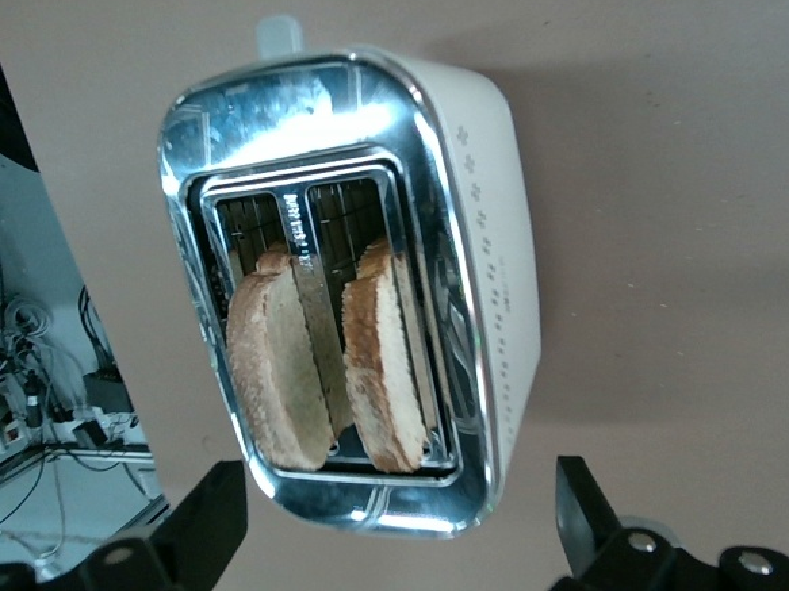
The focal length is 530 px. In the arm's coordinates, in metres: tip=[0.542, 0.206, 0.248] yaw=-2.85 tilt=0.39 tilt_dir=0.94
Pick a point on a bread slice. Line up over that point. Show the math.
Bread slice: pixel (380, 382)
Going straight down, the gripper lands at: (470, 355)
Offset right in the picture: about -0.027 m
Offset up in the picture: about 0.004 m
Picture right, in the arm's axes = (cos(yaw), sin(yaw)) = (cos(-2.85), sin(-2.85)) = (-0.958, -0.287)
Picture up, in the arm's axes = (-sin(yaw), cos(yaw)) = (0.287, -0.958)
Move = offset right * picture right + offset up * picture up = -0.027 * (-0.958, -0.287) + 0.004 * (0.287, -0.958) = (0.027, 0.004) m
New position = tip + move = (0.542, 0.206) + (0.027, 0.004) = (0.569, 0.210) m
Length of the move = sqrt(0.027^2 + 0.004^2) = 0.027 m
Lined up before moving (within 0.02 m)? 0.027 >= 0.02, so no
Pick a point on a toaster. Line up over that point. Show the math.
Toaster: pixel (322, 152)
Going straight down, the gripper lands at: (470, 355)
Offset right in the picture: about -0.064 m
Offset up in the picture: about 0.089 m
Picture right, in the arm's axes = (cos(yaw), sin(yaw)) = (cos(-2.85), sin(-2.85)) = (-0.958, -0.287)
Picture up, in the arm's axes = (-sin(yaw), cos(yaw)) = (0.287, -0.958)
Move = offset right * picture right + offset up * picture up = -0.064 * (-0.958, -0.287) + 0.089 * (0.287, -0.958) = (0.087, -0.067) m
New position = tip + move = (0.542, 0.206) + (0.087, -0.067) = (0.629, 0.139) m
Length of the move = sqrt(0.087^2 + (-0.067)^2) = 0.110 m
Lined up before moving (within 0.02 m)? 0.110 >= 0.02, so no
